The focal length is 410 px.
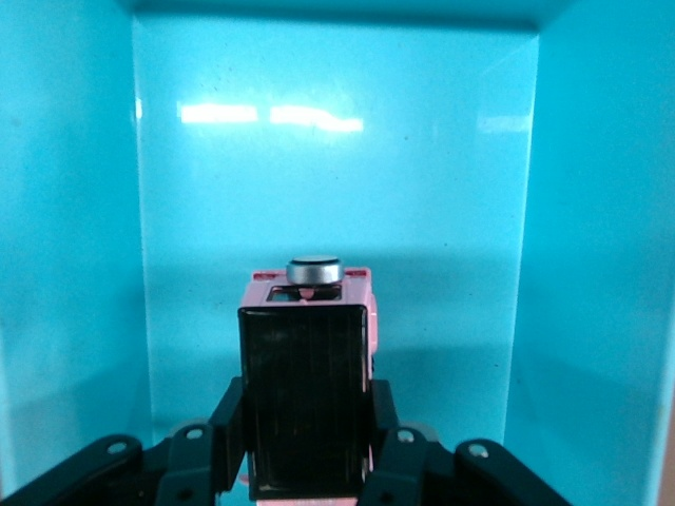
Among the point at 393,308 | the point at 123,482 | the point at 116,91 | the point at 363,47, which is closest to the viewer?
the point at 123,482

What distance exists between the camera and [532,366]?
0.746ft

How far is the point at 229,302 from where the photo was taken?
0.761 feet

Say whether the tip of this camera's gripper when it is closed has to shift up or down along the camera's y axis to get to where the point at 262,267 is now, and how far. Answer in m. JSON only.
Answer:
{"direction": "up", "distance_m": 0.053}

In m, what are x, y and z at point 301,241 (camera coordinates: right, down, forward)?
(-0.022, -0.007, 0.232)

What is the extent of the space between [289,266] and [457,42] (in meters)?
0.162

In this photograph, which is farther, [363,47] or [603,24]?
[363,47]

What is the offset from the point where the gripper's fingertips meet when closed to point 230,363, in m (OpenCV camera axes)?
(-0.053, 0.003, 0.073)

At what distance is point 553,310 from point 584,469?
0.073 m

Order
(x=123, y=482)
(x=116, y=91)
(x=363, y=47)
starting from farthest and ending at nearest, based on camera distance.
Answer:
1. (x=363, y=47)
2. (x=116, y=91)
3. (x=123, y=482)

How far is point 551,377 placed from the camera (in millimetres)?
209

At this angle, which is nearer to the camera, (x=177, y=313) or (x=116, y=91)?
(x=116, y=91)

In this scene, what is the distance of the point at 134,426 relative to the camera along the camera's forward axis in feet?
0.707

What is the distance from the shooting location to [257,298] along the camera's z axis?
0.466 feet

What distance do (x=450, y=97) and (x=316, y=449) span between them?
190mm

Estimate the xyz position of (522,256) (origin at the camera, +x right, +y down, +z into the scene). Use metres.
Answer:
(0.108, 0.001, 0.240)

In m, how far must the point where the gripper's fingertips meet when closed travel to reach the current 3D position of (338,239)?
0.098

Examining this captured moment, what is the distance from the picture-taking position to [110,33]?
186 mm

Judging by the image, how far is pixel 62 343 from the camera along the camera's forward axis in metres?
0.161

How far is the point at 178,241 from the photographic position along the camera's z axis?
0.224m

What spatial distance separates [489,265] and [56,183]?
219 mm

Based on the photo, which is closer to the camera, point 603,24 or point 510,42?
point 603,24

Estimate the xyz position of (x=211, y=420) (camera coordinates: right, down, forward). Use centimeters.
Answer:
(-4.0, 5.2, 12.7)

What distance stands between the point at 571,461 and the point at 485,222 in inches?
5.04

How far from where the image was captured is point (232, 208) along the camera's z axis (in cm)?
22.5

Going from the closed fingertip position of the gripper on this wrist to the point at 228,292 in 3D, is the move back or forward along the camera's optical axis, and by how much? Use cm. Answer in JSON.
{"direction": "forward", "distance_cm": 6.7}

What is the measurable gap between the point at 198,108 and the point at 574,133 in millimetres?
190
